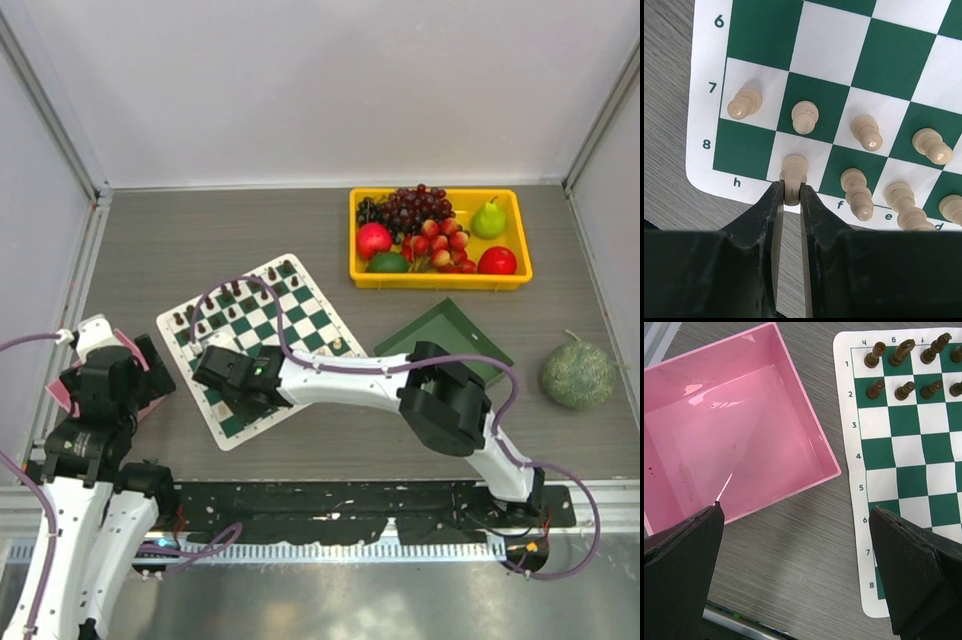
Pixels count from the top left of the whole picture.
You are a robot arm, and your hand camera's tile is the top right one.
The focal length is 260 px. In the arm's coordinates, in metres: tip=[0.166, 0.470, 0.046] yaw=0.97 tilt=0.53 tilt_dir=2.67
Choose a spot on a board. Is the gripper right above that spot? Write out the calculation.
Board: pixel (895, 60)
Going straight down, the gripper lands at: (791, 189)
Gap right in the image ~ 0.056 m
Gap up in the image ~ 0.071 m
Image right, in the arm's axes = (cos(yaw), sin(yaw)) = (cos(0.97), sin(0.97)) = (0.565, 0.825)
Image up, in the arm's axes = (-sin(yaw), cos(yaw)) = (-0.825, 0.565)
Move = gap right * image right + gap up * image up = 0.056 * (0.565, 0.825) + 0.071 * (-0.825, 0.565) = (-0.027, 0.086) m
Goal = tip + move = (0.166, 0.470) + (-0.027, 0.086) = (0.139, 0.556) m
Length of the move = sqrt((-0.027)**2 + 0.086**2) = 0.090 m
Lined up (within 0.02 m)? 0.090 >= 0.02, so no
